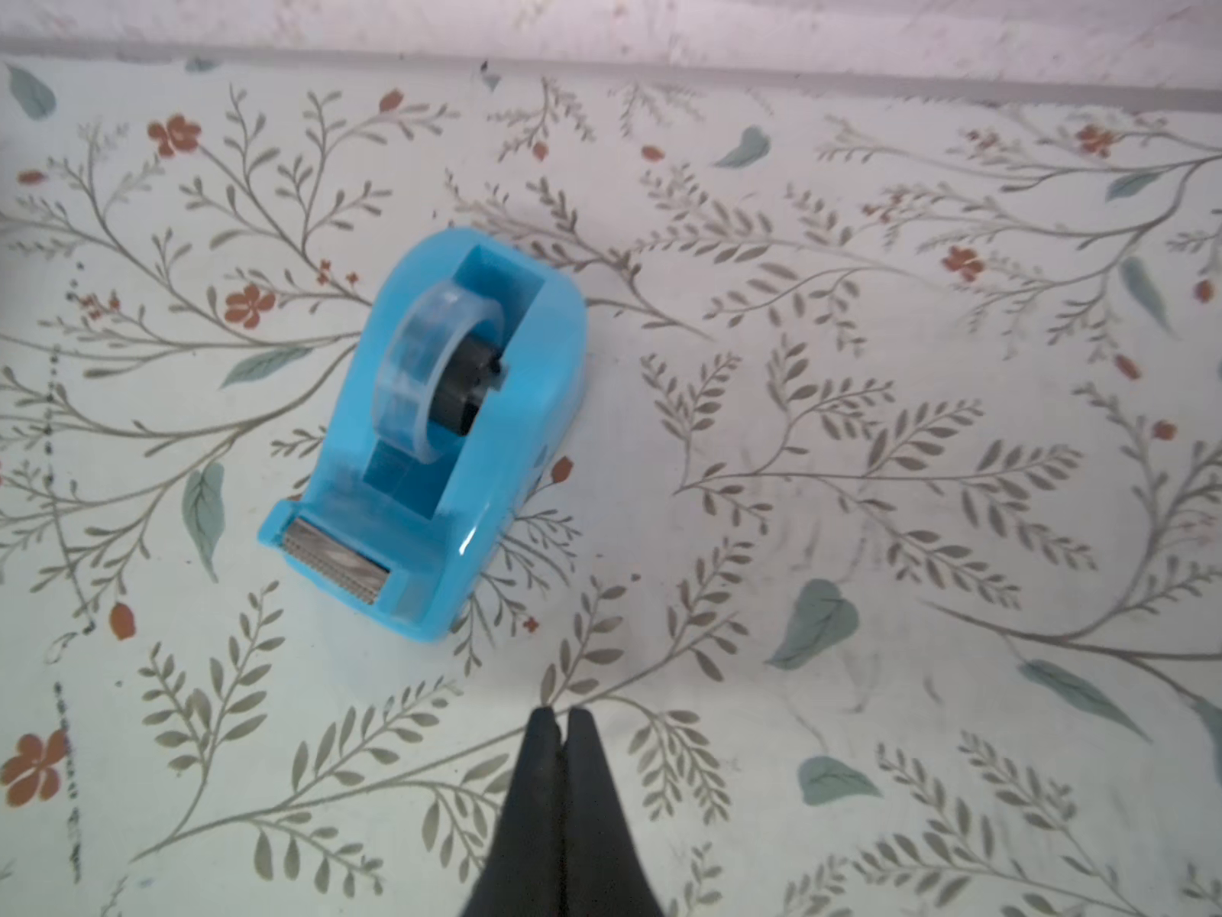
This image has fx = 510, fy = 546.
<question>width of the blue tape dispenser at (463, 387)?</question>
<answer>The blue tape dispenser at (463, 387): about 5.6 centimeters.</answer>
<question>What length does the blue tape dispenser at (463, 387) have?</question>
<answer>Maybe 9.1 centimeters.</answer>
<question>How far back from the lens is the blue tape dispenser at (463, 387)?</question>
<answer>Looks like 12.4 centimeters.</answer>
